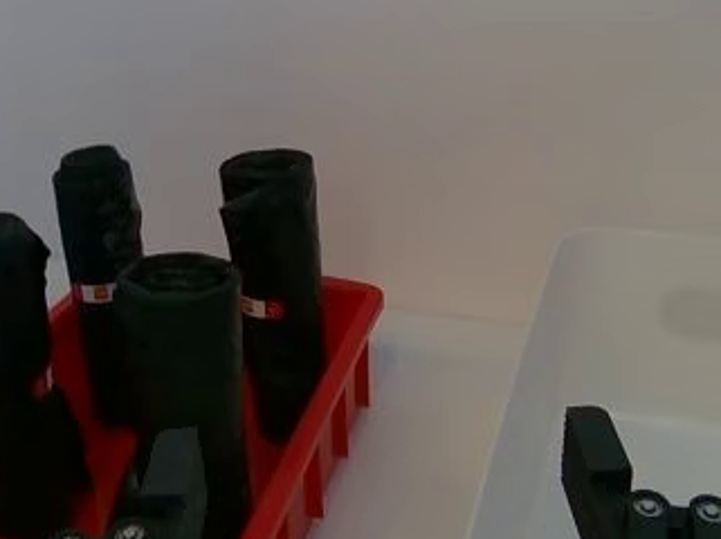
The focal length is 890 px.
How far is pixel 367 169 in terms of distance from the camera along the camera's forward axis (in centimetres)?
59.7

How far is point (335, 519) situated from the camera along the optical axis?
46.2 centimetres

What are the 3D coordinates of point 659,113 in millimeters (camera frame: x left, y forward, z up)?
(-178, 520, 93)

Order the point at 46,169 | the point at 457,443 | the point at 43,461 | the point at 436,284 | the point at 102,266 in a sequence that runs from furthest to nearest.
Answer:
the point at 46,169
the point at 436,284
the point at 457,443
the point at 102,266
the point at 43,461

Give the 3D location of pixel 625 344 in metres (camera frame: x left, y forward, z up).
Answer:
(-0.148, 0.501, -0.041)

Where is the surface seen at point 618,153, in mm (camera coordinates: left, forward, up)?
(-159, 539, 71)

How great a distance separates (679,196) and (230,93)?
301mm

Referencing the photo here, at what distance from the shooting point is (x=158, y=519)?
15.3 cm

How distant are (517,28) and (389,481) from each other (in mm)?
270

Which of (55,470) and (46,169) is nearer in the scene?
(55,470)

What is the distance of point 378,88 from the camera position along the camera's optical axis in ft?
1.855

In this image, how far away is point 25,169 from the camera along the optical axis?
26.88 inches

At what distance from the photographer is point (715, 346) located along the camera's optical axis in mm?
487

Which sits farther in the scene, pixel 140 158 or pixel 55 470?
pixel 140 158

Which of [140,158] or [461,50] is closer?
[461,50]

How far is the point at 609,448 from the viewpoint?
15.7 cm

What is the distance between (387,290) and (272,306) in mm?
193

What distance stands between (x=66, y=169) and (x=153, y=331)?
159 millimetres

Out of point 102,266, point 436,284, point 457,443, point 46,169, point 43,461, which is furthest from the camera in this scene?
point 46,169

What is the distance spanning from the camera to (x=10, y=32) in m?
0.626

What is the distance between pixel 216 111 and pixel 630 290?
0.301 metres

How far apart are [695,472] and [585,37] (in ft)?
0.817

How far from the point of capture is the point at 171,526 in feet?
0.499
